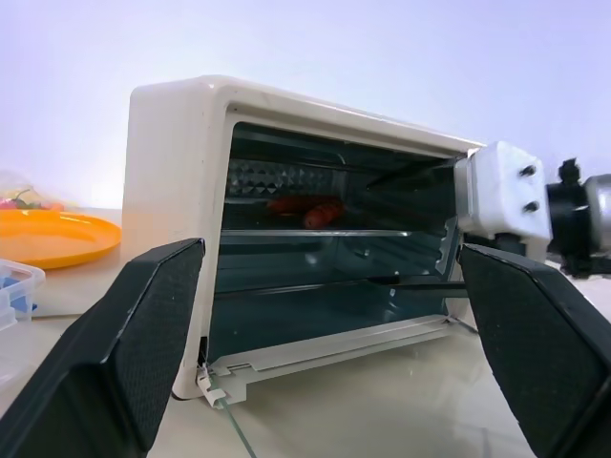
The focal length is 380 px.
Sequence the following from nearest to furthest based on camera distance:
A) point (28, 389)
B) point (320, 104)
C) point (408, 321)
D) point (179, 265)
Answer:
point (28, 389), point (179, 265), point (320, 104), point (408, 321)

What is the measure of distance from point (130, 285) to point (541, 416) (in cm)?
7.9

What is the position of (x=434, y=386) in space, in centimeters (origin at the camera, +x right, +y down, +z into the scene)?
(10.9, 13.2, 31.6)

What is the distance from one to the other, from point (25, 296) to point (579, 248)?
0.378 m

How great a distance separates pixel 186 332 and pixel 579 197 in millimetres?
213

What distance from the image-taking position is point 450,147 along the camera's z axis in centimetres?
23.0

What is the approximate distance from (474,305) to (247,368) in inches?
6.51

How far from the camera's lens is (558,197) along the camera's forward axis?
20.4 cm

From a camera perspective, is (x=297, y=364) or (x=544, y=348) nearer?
(x=544, y=348)

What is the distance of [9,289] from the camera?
0.883 feet

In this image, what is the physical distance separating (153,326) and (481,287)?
7.5cm

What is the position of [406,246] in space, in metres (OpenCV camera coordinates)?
(0.106, 0.017, 0.395)

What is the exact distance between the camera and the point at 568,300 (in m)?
0.067

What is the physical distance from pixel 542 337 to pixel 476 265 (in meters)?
0.028

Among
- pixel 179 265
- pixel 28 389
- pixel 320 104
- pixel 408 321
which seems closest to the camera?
pixel 28 389

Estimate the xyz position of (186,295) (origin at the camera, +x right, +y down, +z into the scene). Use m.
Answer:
(-0.028, 0.015, 0.089)

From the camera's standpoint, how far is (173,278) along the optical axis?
8.0 cm

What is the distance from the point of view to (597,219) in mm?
193

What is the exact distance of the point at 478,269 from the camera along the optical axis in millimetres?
94

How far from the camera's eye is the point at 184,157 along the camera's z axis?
0.670ft

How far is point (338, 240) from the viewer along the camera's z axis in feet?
1.575

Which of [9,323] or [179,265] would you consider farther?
[9,323]

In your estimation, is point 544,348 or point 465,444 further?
point 465,444
